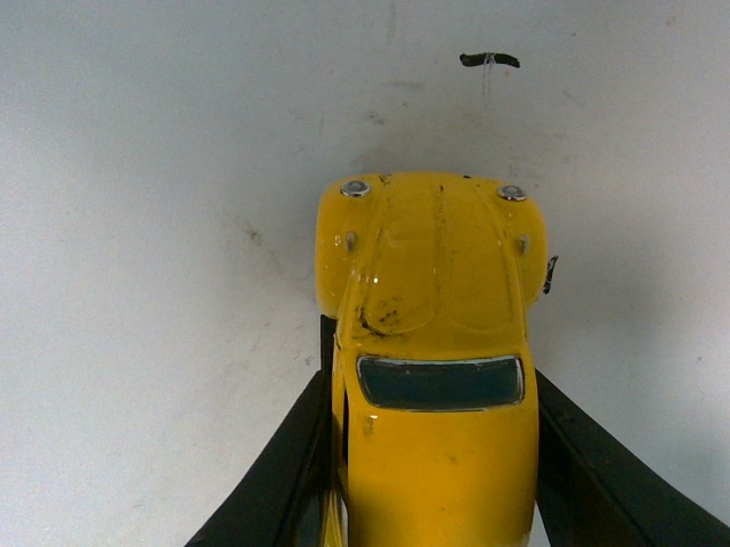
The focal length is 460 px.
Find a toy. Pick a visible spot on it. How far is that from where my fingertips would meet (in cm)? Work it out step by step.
Where the fingertips would meet: at (401, 381), depth: about 10.0 cm
Toy: at (431, 267), depth: about 7.7 cm
Forward = object depth - fingertip depth = 7.7 - 10.0 = -2.3 cm
Right of the fingertips: about 0.3 cm
Down from the fingertips: about -2.4 cm
Distance = sqrt(forward^2 + right^2 + down^2) = sqrt((-2.3)^2 + 0.3^2 + (-2.4)^2) = 3.3 cm
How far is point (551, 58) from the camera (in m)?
0.108
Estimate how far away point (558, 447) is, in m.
0.072
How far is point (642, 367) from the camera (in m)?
0.116
